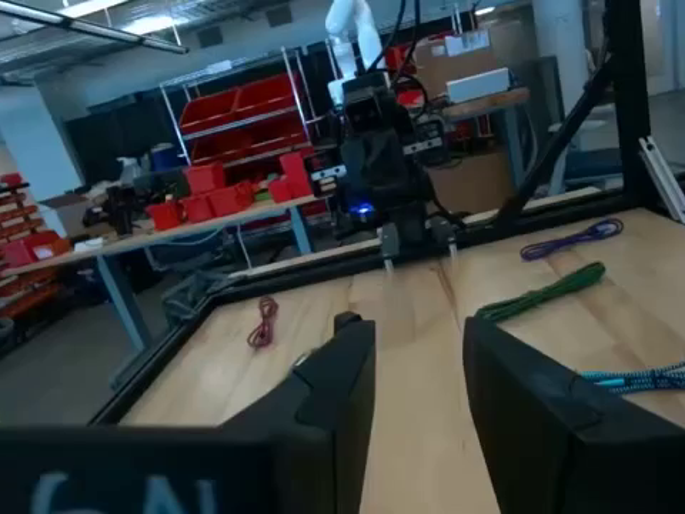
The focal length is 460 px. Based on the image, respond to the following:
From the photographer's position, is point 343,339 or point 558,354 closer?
point 343,339

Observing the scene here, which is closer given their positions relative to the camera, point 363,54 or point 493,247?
point 493,247

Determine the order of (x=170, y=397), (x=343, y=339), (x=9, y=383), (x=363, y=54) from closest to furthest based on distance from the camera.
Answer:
(x=343, y=339) < (x=170, y=397) < (x=363, y=54) < (x=9, y=383)

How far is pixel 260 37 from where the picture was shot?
15.060 ft

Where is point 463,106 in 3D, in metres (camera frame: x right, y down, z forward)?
(0.599, -0.747, 2.252)

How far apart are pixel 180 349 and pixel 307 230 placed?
2063mm

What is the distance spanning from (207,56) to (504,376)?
5.20 metres

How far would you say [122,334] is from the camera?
11.586ft

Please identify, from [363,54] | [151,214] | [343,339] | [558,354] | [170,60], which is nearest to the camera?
[343,339]

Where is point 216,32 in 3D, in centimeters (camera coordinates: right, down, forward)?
(-122.1, -218.9, 463.0)

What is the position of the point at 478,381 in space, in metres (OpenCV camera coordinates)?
(0.028, 0.025, 0.092)

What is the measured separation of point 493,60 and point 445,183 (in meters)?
0.74

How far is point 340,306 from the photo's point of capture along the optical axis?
0.66m

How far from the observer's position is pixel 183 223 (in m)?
2.46

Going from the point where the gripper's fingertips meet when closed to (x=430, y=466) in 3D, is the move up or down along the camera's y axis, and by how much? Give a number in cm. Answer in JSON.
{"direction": "down", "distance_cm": 13.3}

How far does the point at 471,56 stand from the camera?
2.44 m

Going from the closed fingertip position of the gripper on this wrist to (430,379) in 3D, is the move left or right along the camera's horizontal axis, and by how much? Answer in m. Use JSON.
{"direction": "right", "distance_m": 0.063}

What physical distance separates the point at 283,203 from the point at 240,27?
3.11 m

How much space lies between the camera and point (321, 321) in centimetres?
62.7

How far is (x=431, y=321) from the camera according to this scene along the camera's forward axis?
0.54 metres

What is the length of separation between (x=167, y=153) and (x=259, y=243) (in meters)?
1.54

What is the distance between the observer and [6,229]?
4251 mm

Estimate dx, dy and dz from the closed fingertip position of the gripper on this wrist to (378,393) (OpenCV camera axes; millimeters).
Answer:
(14, 109, 326)

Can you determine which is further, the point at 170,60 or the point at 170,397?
the point at 170,60

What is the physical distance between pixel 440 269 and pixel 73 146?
5.26m

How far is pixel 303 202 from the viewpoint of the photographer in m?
2.25

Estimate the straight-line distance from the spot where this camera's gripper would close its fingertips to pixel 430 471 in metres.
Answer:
0.26
